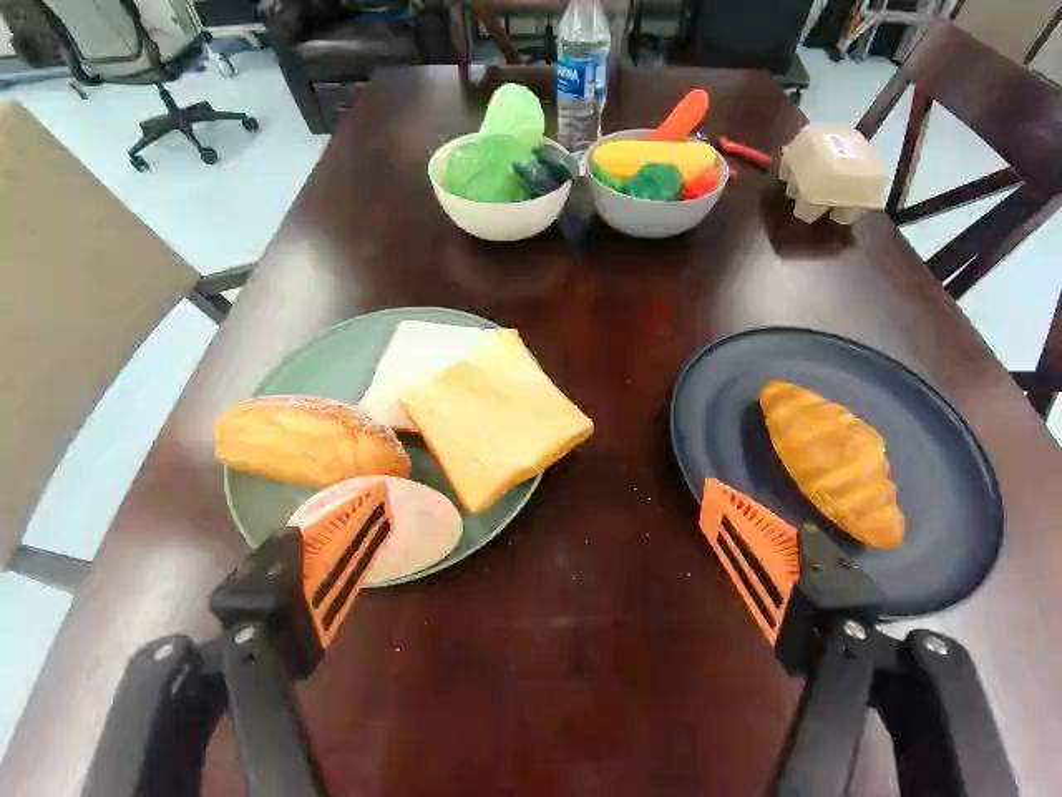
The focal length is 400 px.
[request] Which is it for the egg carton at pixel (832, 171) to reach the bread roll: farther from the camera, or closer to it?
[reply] closer
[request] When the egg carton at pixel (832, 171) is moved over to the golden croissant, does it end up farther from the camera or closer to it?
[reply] closer
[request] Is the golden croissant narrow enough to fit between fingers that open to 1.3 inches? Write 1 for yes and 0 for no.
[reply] 0
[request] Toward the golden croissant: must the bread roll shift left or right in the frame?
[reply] right
